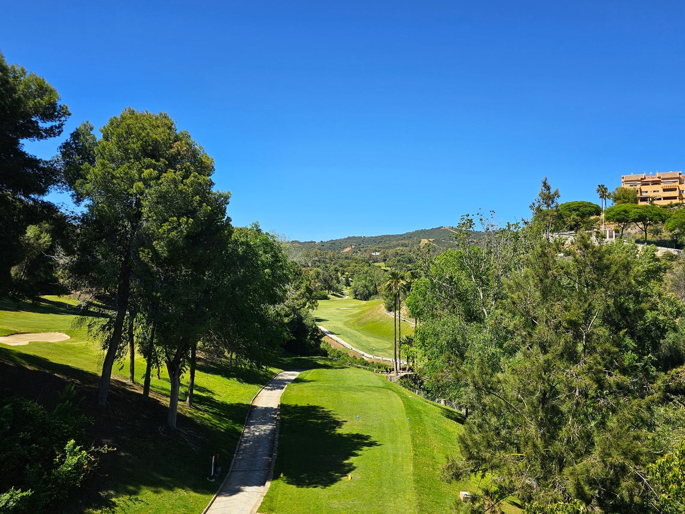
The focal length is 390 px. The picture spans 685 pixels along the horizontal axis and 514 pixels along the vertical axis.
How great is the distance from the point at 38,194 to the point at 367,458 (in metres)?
19.1

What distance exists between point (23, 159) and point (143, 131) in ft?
14.8

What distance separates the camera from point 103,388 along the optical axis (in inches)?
661

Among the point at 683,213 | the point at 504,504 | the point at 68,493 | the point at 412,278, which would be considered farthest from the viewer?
the point at 683,213

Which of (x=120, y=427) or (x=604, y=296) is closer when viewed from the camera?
(x=604, y=296)

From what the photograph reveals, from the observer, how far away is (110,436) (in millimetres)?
15266

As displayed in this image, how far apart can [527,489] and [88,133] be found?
21.2 metres

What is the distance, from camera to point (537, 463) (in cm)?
1141

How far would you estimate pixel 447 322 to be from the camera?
102ft

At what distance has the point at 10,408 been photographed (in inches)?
463

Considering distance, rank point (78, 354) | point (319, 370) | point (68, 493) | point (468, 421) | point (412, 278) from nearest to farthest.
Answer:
1. point (68, 493)
2. point (468, 421)
3. point (78, 354)
4. point (319, 370)
5. point (412, 278)

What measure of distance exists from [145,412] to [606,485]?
60.1 ft

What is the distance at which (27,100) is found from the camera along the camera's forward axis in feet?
49.7

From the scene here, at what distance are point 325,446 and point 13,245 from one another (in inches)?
668

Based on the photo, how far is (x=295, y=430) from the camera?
2320cm

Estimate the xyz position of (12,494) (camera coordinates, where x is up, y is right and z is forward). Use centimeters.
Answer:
(-588, -817, 967)

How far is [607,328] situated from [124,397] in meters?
20.8

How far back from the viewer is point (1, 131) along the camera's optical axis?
47.2 ft

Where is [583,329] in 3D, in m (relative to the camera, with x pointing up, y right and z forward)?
(-2.31, 7.66, 12.41)

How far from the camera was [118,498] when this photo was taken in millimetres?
12531

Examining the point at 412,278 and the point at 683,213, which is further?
the point at 683,213

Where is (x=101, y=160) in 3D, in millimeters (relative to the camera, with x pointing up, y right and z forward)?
(3853, -9604, 15570)

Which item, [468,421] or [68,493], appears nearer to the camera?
[68,493]
